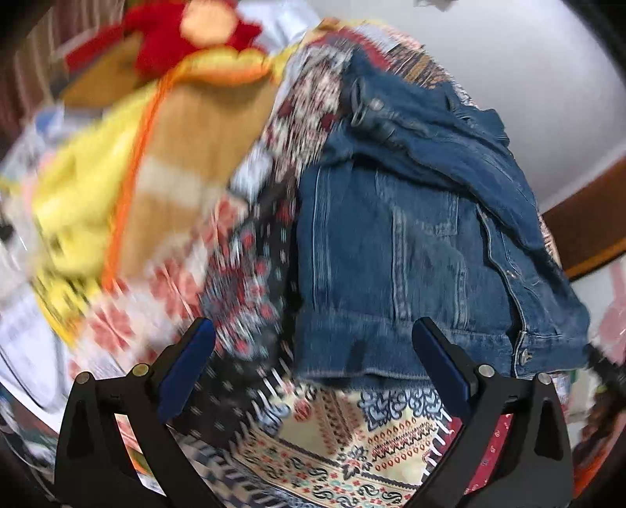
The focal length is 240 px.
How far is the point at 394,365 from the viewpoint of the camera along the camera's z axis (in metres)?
0.136

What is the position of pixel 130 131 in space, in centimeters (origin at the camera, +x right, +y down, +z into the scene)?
(-12.8, -8.4, 11.6)

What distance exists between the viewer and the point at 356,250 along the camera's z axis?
192mm

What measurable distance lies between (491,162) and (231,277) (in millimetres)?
399

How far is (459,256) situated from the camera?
0.201 m

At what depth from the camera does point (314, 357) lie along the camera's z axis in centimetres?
13.8

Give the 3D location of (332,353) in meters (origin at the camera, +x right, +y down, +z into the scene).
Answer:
(0.012, 0.064, 0.140)

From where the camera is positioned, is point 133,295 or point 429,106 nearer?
point 133,295

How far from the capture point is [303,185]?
0.699 ft

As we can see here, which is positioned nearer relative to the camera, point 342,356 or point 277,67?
point 342,356

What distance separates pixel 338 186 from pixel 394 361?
16.5 cm

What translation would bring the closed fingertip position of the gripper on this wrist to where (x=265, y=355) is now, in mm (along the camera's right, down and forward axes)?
(-33, 39, 25)

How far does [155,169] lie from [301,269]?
128 millimetres

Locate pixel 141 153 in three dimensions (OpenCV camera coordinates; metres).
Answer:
(-0.116, -0.066, 0.122)

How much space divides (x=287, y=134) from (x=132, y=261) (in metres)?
0.172

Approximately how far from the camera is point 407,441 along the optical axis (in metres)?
0.127

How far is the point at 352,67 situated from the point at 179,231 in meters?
0.303

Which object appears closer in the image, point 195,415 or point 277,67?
point 195,415

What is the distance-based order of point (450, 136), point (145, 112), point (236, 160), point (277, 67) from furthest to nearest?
1. point (450, 136)
2. point (277, 67)
3. point (236, 160)
4. point (145, 112)

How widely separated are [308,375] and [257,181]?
14.7 centimetres

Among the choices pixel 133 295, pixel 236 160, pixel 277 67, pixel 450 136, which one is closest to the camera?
pixel 133 295

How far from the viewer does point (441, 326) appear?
162mm

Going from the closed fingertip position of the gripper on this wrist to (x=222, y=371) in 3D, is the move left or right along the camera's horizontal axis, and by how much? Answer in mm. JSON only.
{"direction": "left", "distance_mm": 61}

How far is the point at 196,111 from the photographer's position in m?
0.142

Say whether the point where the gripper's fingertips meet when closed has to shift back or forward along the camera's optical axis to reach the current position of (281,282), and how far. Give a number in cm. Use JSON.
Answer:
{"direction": "forward", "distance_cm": 4.5}

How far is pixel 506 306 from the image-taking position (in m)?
0.172

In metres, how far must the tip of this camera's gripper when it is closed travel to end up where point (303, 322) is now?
0.023
